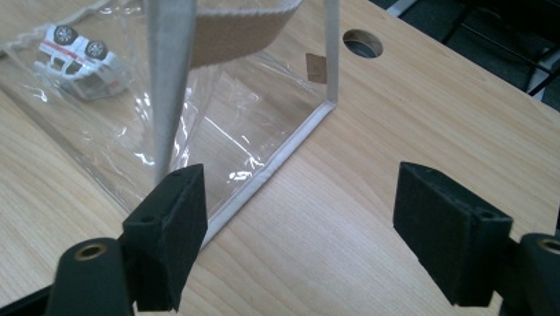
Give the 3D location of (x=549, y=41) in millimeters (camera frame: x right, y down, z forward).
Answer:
(1500, -648, 1684)

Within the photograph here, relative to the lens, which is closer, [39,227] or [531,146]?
[39,227]

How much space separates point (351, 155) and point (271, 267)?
0.121 meters

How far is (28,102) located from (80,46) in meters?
0.070

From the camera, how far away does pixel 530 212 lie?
0.276 metres

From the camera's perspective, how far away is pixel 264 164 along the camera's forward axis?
23.8cm

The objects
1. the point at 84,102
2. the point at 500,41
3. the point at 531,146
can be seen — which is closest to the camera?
the point at 84,102

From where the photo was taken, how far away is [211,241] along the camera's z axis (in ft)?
0.686

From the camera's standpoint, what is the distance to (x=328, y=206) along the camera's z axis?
23.9 centimetres

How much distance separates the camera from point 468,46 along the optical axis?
1.541 meters

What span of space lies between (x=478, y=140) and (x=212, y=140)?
0.877 ft

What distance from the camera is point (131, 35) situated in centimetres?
28.8

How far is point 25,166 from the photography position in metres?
0.210

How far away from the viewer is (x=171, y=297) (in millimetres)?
67

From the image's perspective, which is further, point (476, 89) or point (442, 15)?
point (442, 15)

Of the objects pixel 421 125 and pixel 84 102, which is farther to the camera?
pixel 421 125

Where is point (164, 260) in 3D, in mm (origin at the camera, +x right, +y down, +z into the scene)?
(-25, 22, 65)

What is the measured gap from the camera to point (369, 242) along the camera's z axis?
23.1cm

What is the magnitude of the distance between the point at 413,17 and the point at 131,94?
1.696m

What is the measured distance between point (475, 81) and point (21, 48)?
18.39 inches

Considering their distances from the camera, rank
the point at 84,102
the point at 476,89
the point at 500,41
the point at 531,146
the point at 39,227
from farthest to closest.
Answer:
the point at 500,41, the point at 476,89, the point at 531,146, the point at 84,102, the point at 39,227

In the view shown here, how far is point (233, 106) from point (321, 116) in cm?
8.1

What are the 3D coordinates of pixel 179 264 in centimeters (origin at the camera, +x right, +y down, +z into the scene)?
(-2.5, 2.6, 7.3)
